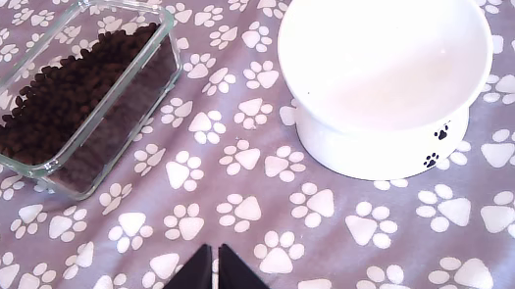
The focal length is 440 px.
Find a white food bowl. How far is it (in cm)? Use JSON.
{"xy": [387, 56], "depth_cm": 31.4}
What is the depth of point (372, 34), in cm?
31.4
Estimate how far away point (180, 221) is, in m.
0.336
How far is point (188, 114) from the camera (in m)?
0.393
